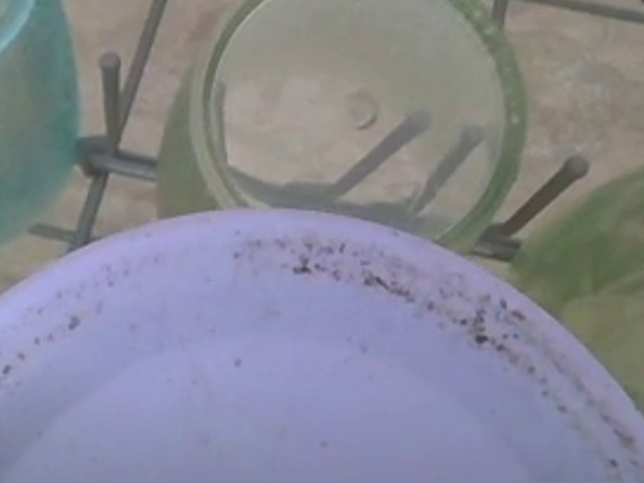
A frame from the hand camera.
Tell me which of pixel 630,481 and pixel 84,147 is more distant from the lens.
pixel 84,147
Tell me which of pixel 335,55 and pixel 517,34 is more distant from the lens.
pixel 517,34
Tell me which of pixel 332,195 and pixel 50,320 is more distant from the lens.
pixel 332,195
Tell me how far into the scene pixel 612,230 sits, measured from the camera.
204 mm
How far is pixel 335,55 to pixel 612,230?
80 mm
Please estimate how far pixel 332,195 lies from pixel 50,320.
80 mm
